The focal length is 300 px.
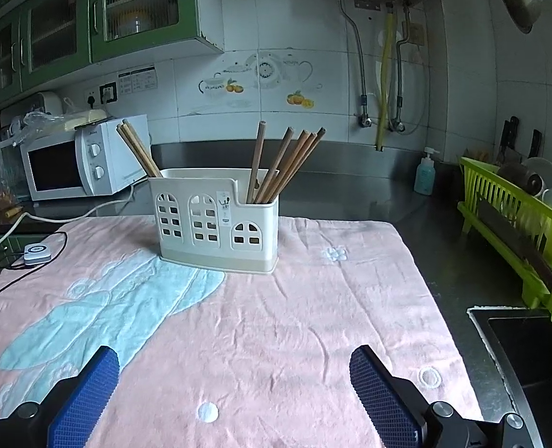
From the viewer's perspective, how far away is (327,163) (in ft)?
3.698

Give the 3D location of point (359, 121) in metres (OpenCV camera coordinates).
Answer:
(0.329, -0.397, 1.072)

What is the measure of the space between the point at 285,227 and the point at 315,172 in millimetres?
603

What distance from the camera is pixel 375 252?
51.0 centimetres

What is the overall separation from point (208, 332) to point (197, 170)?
0.856ft

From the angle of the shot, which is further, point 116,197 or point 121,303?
point 116,197

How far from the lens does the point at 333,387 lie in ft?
0.827

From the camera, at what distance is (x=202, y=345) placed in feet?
0.984

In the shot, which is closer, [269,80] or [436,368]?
[436,368]

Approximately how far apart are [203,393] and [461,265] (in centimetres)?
52.9

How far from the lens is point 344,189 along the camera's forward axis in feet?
3.054

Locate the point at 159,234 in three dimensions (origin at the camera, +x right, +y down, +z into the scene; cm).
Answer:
(-18.9, 1.5, 46.0)

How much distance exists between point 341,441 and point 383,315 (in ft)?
0.611

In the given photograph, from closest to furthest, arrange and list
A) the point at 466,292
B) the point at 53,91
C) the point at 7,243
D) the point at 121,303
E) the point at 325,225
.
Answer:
1. the point at 121,303
2. the point at 466,292
3. the point at 325,225
4. the point at 7,243
5. the point at 53,91

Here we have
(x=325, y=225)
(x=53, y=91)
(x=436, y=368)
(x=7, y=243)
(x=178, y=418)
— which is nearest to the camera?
(x=178, y=418)

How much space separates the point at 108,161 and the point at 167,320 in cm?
69.3

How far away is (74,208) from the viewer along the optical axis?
0.801 metres

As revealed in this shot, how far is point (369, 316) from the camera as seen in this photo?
35.1 centimetres

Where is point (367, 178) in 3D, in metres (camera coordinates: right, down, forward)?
(0.349, -0.176, 1.088)

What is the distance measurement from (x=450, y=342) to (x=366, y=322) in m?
0.120

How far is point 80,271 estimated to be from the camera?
43.1cm

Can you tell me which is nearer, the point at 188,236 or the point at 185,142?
the point at 188,236

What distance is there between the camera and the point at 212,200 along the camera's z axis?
40.7 centimetres
